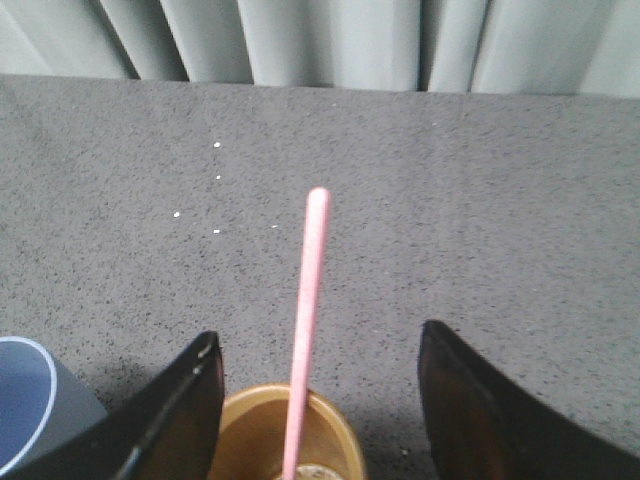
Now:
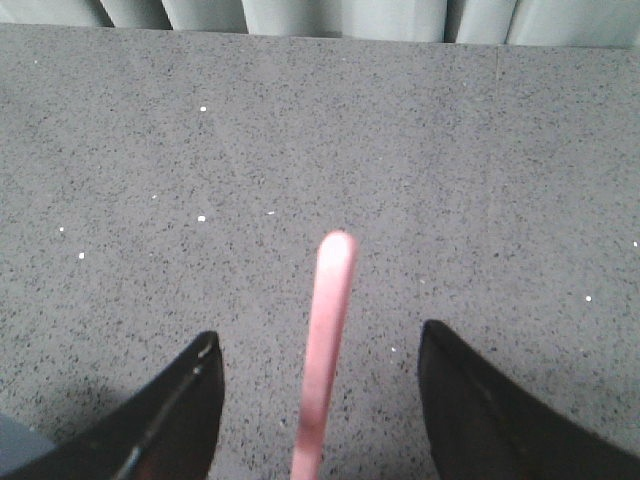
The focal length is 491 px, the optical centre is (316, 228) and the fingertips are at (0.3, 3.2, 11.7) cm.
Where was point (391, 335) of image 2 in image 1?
[374, 320]
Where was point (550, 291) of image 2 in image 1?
[503, 285]
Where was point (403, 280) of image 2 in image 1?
[384, 277]
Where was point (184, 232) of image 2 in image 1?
[202, 242]
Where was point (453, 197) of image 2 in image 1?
[425, 212]
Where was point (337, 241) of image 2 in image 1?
[318, 192]
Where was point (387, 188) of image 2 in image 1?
[371, 206]
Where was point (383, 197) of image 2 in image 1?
[367, 213]
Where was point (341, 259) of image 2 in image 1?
[320, 202]
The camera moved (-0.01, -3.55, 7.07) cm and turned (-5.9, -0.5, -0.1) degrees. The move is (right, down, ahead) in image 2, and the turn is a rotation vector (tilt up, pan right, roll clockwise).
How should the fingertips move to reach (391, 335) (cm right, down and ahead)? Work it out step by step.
In image 1: (374, 320)
Lens distortion: small
With the camera's turn undone = (374, 320) rotated by (5.9, 0.5, 0.1) degrees = (377, 269)
Shift in y = 269 - 335 = -66 px
Pixels from centre = 269 - 228 = 41 px
Depth = (focal length * move down - pixels from centre * move ahead) / shift = (491 * (-3.55) - 41 * 7.07) / (-66) = (-1743.05 - 289.87) / (-66) = -2032.92 / (-66) = 30.8 cm
Right of the camera = (x - centre x) * depth / focal length = (391 - 316) * 30.8 / 491 = 4.7 cm
Down from the camera = (y - centre y) * depth / focal length = (335 - 228) * 30.8 / 491 = 6.7 cm
From the fingertips = (right, down, depth) - fingertips = (4.7, 6.7, 30.8) - (0.3, 3.2, 11.7) = (4.4, 3.5, 19.1) cm
Is that point where the fingertips would close? no
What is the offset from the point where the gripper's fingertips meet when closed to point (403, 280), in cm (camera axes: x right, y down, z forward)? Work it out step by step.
In image 1: (384, 277)
Lens distortion: small
With the camera's turn undone = (384, 277) rotated by (5.9, 0.5, 0.1) degrees = (388, 226)
Shift in y = 226 - 280 = -54 px
Pixels from centre = 226 - 228 = -2 px
Depth = (focal length * move down - pixels from centre * move ahead) / shift = (491 * (-3.55) - (-2) * 7.07) / (-54) = (-1743.05 - (-14.14)) / (-54) = -1728.91 / (-54) = 32.0 cm
Right of the camera = (x - centre x) * depth / focal length = (403 - 316) * 32.0 / 491 = 5.7 cm
Down from the camera = (y - centre y) * depth / focal length = (280 - 228) * 32.0 / 491 = 3.4 cm
From the fingertips = (right, down, depth) - fingertips = (5.7, 3.4, 32.0) - (0.3, 3.2, 11.7) = (5.4, 0.2, 20.3) cm
Is that point where the fingertips would close? no
